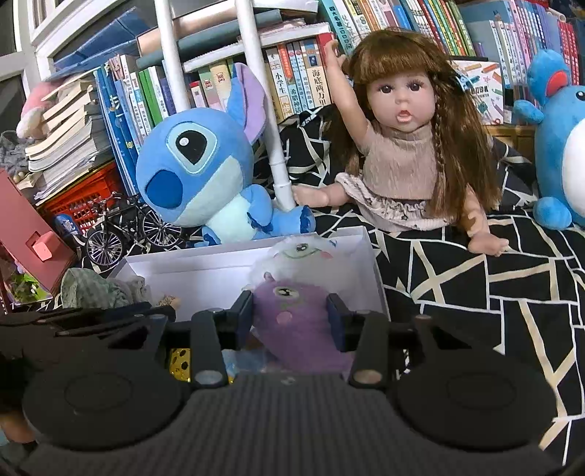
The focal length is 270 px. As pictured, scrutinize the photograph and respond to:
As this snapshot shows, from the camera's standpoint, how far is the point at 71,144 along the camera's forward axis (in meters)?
0.309

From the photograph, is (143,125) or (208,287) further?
(143,125)

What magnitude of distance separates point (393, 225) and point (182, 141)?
0.237 metres

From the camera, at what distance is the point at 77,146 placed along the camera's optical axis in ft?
1.020

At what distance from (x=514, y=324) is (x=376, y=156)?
0.706ft

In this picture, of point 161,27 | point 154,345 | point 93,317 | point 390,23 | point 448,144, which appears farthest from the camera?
point 390,23

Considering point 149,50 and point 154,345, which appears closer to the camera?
point 154,345

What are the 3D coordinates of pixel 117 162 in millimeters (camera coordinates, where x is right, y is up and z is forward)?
(-272, 115, 361)

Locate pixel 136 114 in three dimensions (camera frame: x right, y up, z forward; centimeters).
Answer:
(-22.3, 17.6, 32.6)

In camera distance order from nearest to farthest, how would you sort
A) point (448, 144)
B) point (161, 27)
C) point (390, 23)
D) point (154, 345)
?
point (154, 345) < point (448, 144) < point (161, 27) < point (390, 23)

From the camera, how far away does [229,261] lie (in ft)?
0.940

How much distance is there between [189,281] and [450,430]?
0.290 m

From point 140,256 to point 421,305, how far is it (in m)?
0.318

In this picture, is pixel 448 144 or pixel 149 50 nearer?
pixel 448 144

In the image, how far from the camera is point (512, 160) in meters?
0.276

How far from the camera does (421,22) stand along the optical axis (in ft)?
0.928

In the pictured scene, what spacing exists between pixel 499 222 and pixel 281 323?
11.38 inches

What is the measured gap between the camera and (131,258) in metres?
0.314

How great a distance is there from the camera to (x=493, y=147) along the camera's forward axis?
0.939ft

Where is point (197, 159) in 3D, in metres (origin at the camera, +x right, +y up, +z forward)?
(-0.086, 0.071, 0.240)

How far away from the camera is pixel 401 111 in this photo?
0.215 m

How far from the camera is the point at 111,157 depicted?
1.195 ft

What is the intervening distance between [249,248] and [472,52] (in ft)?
1.490
